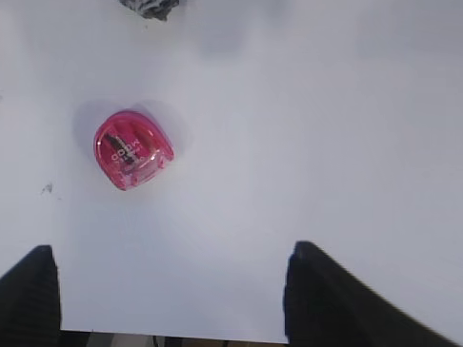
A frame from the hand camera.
- Left or right of the claw is the pink sharpener?
- left
- would 0.073 m of forward travel leave the gripper short of the pink sharpener
- yes
